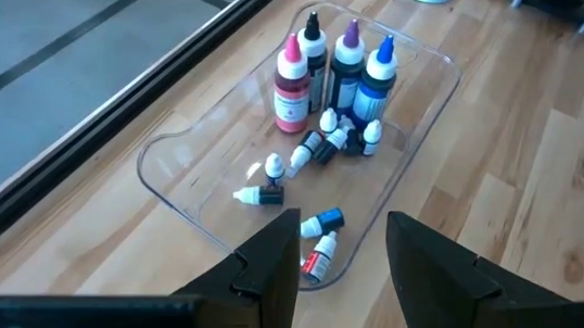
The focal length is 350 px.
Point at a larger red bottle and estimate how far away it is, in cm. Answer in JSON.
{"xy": [290, 102], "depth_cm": 34.9}
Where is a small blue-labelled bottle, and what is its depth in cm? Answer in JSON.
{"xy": [377, 83], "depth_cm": 33.6}
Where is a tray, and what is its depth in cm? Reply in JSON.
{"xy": [201, 162], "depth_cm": 37.0}
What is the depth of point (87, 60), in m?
1.58
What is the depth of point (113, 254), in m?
0.31
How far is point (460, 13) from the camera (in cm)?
54.1
